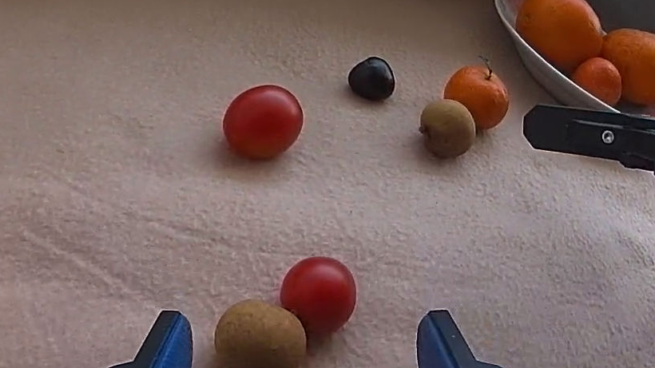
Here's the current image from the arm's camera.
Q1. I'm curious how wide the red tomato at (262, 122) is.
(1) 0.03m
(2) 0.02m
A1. (1) 0.03m

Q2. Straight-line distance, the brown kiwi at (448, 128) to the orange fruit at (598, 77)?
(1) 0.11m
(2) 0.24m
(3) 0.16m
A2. (3) 0.16m

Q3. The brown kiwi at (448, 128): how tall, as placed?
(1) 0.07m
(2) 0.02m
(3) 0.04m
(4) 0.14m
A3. (2) 0.02m

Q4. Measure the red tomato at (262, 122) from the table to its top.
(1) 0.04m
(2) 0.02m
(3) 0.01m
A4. (2) 0.02m

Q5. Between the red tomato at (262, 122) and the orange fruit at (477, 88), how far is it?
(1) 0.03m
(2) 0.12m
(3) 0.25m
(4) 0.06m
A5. (2) 0.12m

